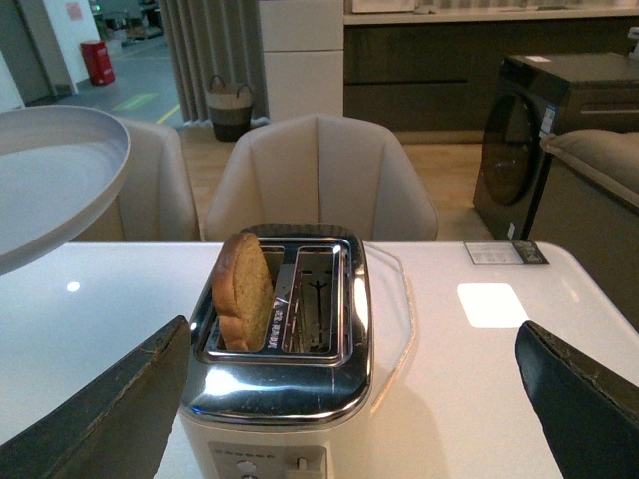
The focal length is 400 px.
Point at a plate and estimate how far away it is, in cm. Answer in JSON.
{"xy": [63, 154], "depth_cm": 31.8}
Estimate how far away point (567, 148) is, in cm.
141.5
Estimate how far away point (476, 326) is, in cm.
57.4
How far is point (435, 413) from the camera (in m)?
0.46
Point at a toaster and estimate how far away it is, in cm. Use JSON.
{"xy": [278, 411], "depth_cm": 25.6}
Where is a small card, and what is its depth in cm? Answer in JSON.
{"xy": [502, 253], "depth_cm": 72.1}
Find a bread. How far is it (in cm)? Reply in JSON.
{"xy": [241, 288], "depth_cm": 31.8}
